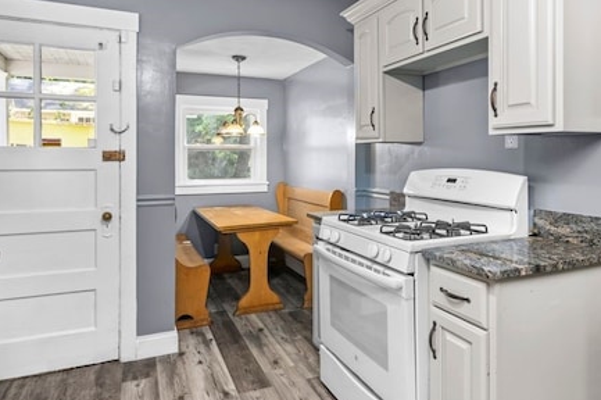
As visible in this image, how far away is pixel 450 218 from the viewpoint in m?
2.29

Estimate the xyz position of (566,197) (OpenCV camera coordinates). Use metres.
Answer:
(1.16, -0.02, 1.85)

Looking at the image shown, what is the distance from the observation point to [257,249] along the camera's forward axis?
3.63 metres

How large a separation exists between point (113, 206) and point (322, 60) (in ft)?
8.92

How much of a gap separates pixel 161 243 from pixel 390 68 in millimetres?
1834

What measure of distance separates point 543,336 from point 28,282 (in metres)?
2.62

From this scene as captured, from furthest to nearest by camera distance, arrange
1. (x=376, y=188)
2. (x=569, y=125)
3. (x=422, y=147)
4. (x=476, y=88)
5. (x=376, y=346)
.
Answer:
1. (x=376, y=188)
2. (x=422, y=147)
3. (x=476, y=88)
4. (x=376, y=346)
5. (x=569, y=125)

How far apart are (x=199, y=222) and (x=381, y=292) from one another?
3.64 metres

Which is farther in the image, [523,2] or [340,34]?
[340,34]

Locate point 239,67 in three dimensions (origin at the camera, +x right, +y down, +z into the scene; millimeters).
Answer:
(-722, -1572, 4811)

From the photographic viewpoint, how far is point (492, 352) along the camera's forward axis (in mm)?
1448

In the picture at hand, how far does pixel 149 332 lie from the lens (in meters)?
2.80

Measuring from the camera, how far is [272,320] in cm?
345

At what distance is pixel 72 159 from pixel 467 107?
7.71 feet

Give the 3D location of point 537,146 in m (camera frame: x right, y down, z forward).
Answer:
(1.11, -0.26, 1.96)

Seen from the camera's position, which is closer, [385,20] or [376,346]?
[376,346]

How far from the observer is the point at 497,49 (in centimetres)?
173

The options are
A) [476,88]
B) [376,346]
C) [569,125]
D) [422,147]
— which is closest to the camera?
[569,125]

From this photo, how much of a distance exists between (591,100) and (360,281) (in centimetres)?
120

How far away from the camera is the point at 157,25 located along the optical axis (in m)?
2.62

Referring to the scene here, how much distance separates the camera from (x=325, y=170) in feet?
14.3

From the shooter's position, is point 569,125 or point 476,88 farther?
point 476,88

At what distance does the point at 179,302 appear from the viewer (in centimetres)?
326
